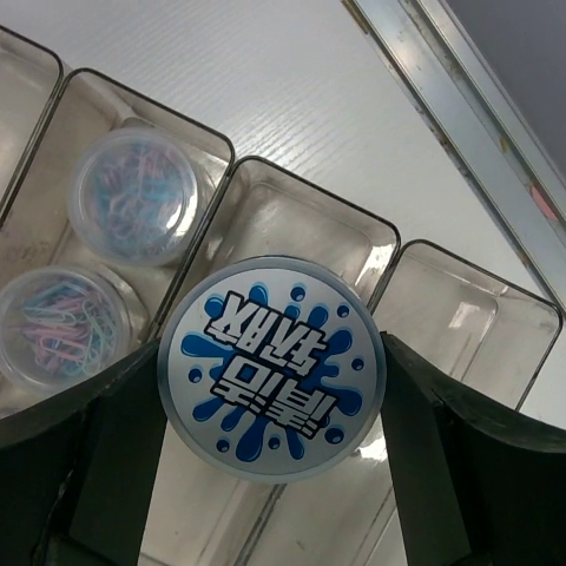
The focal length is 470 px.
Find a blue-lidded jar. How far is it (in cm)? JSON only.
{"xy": [271, 360], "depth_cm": 12.4}
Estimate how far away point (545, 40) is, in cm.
22.1
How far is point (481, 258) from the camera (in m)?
0.26
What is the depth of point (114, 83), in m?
0.19
